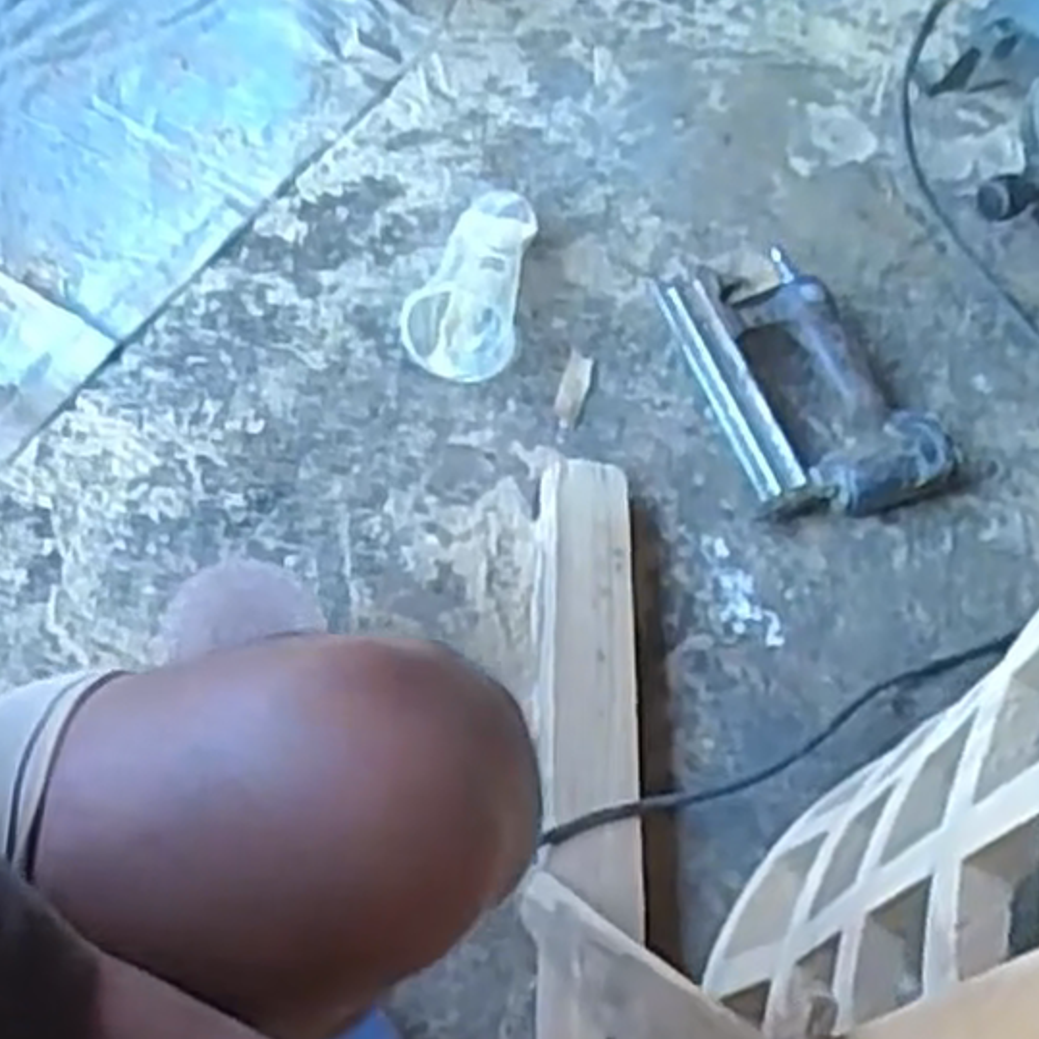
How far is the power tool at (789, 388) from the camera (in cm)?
110.5
